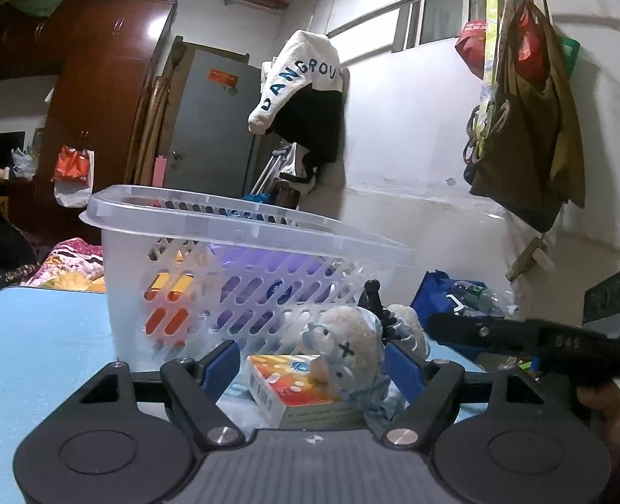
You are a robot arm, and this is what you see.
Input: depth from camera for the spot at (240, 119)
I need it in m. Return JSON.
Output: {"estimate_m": 2.50}
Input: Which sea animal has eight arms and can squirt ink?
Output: An octopus
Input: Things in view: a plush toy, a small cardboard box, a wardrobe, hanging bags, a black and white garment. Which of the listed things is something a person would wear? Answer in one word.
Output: Garment
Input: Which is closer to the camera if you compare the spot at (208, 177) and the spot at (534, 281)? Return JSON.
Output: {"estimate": "spot at (534, 281)"}
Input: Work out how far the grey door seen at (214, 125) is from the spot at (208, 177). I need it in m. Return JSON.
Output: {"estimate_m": 0.46}
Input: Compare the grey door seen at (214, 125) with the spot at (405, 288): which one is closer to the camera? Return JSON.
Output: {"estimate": "spot at (405, 288)"}
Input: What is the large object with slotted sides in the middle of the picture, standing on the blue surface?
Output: It is a clear plastic basket.
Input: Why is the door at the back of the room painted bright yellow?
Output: It isn't yellow; it's grey.
